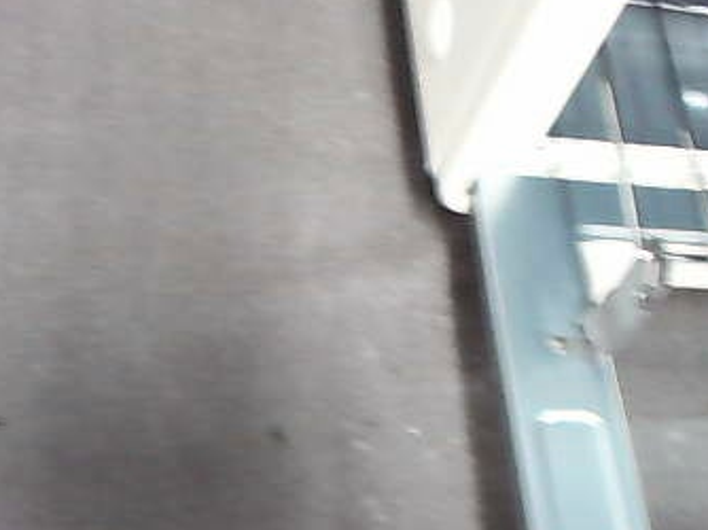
Please report the distance between the lens and the surface at (x=626, y=257). Report lengths in centimeters. Round it. Reply in plain English.
29 cm or so.
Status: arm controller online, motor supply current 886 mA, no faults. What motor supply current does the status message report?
The motor supply current is reported as 886 mA.
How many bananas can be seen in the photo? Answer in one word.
Zero
For this image, is the grey table @ (x=39, y=266) less than 20 cm away from the camera?
No
What is the distance between the surface at (x=603, y=380) and the surface at (x=177, y=261), measured point to point in centimeters? Round it. Reply in plain English.
13 cm
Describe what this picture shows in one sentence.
A slightly blurry close-up shows part of a pale metal frame or rack with thin bars, next to a plain grey-brown surface.
What's the straight distance from the surface at (x=431, y=418) over to the grey table @ (x=39, y=266) in centimeters? Round it. Reply in plain English.
They're about 12 cm apart.
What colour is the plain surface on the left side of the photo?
Greyish brown
